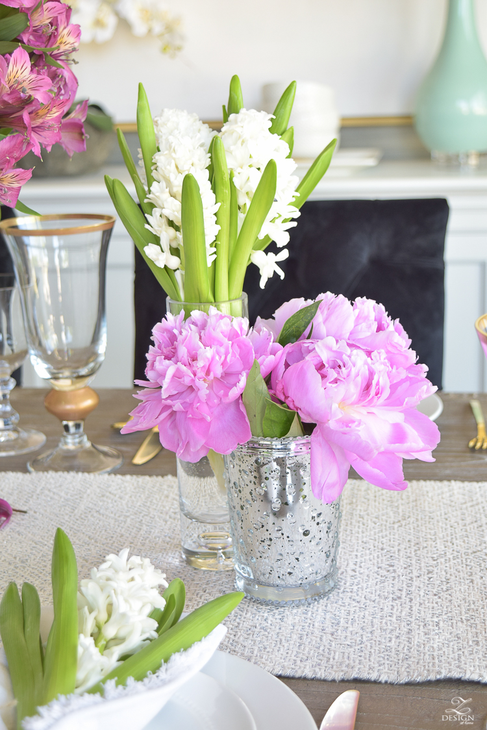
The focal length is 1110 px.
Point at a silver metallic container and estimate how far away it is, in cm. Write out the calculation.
Position in the image: (280, 522)
Edge pixels: (262, 439), (297, 601)
Apparent size = √((297 - 262)² + (601 - 439)²) = 166 px
Physical size ≈ 11.6 cm
Distance = focal length × physical size / apparent size = 1110 × 11.6 / 166 = 77.6 cm
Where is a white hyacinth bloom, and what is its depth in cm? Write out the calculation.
Position in the image: (174, 170)
Edge pixels: (175, 266), (178, 110)
Apparent size = √((178 - 175)² + (266 - 110)²) = 156 px
Physical size ≈ 11.0 cm
Distance = focal length × physical size / apparent size = 1110 × 11.0 / 156 = 78.3 cm
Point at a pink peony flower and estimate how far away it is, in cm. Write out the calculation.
Position in the image: (357, 396)
Edge pixels: (330, 295), (379, 486)
Apparent size = √((379 - 330)² + (486 - 295)²) = 197 px
Physical size ≈ 12.6 cm
Distance = focal length × physical size / apparent size = 1110 × 12.6 / 197 = 71.0 cm
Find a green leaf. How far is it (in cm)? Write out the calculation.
Position in the image: (63, 622)
Edge pixels: (54, 698), (65, 534)
Apparent size = √((65 - 54)² + (698 - 534)²) = 164 px
Physical size ≈ 9.1 cm
Distance = focal length × physical size / apparent size = 1110 × 9.1 / 164 = 61.6 cm
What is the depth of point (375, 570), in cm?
83.9
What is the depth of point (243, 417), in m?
0.736
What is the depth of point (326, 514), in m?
0.780
